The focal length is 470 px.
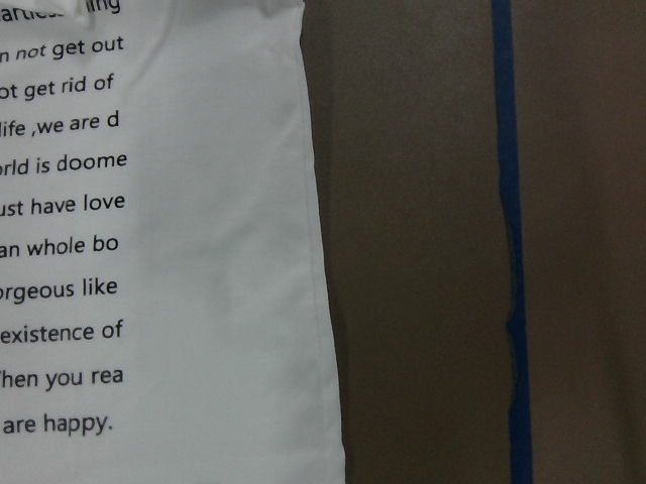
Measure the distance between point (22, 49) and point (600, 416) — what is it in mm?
358

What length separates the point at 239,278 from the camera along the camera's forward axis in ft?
0.774

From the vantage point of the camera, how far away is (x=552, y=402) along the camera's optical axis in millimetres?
218

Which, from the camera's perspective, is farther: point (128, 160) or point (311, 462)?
point (128, 160)

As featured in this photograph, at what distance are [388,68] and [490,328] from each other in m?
0.143

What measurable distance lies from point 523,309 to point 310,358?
105 millimetres

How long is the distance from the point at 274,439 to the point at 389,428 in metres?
0.055

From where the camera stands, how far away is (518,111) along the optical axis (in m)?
0.237

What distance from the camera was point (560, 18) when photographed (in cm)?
24.2

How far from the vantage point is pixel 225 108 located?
0.814ft

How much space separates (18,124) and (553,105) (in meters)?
0.287

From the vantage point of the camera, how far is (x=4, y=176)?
0.255 meters

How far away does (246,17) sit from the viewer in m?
0.253

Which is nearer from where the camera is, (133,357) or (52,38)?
(133,357)

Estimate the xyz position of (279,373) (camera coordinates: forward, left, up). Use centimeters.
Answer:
(22.8, 2.2, -6.5)

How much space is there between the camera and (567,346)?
22.1 cm

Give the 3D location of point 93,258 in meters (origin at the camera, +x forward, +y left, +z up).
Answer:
(0.244, 0.121, -0.009)

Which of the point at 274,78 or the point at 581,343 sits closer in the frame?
the point at 581,343

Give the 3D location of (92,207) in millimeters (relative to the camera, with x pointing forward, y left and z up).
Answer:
(248, 123, 18)

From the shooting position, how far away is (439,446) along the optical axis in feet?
0.720

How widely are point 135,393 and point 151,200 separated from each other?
99 mm
